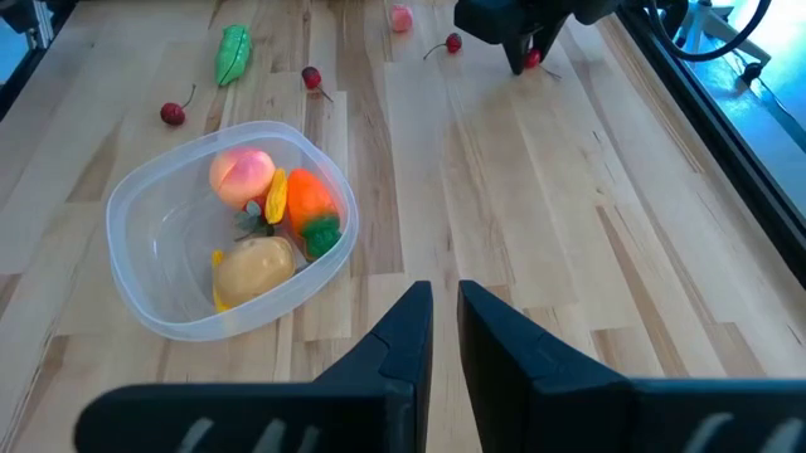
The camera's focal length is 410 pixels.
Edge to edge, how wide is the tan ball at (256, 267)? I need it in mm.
40

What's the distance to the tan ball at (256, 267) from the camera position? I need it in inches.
11.2

